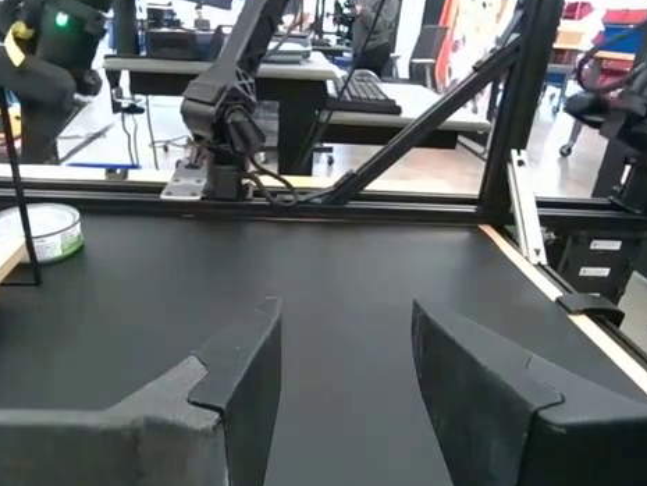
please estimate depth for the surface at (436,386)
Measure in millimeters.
91 millimeters

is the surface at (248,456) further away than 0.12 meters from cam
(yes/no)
no

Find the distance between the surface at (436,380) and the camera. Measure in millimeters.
90 millimeters

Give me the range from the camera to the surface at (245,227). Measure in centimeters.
55.7 centimeters

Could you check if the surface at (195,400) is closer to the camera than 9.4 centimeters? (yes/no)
yes

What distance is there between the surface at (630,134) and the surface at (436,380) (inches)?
26.5 inches

